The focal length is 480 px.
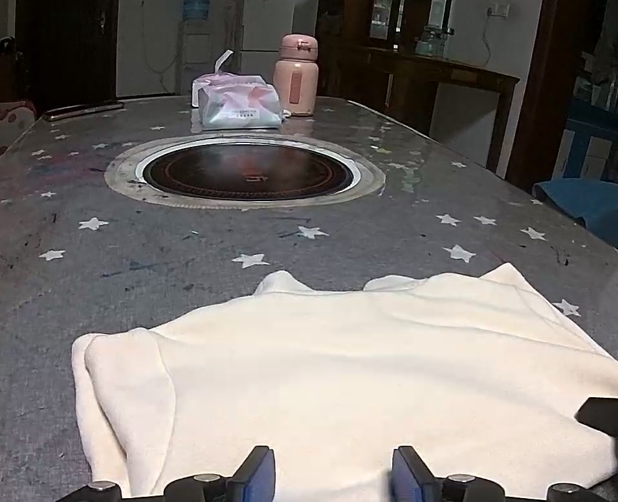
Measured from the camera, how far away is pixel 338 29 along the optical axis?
4385 millimetres

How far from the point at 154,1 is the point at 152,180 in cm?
459.4

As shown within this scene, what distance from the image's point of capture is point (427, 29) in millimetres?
2813

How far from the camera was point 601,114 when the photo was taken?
2.797 m

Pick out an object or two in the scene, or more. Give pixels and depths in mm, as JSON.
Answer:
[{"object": "table", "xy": [8, 289], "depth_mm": 281}, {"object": "cream garment", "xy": [331, 392], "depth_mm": 181}]

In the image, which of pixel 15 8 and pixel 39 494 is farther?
pixel 15 8

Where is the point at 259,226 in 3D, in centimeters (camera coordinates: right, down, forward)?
(-4.0, -2.1, 38.9)

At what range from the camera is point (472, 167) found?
0.652m

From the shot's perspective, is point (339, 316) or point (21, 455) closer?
point (21, 455)

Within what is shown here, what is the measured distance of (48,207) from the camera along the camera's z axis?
41.1cm

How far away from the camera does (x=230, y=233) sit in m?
0.370

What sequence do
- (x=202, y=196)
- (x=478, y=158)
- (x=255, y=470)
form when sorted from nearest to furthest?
(x=255, y=470) < (x=202, y=196) < (x=478, y=158)

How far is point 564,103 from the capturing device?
235.1 centimetres

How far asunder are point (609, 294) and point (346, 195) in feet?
0.876

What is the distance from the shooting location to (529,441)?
16.6cm

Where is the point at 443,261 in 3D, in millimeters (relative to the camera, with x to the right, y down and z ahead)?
(103, 6, 361)

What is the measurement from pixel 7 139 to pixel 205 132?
9.710 feet

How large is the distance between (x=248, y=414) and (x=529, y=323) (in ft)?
0.540
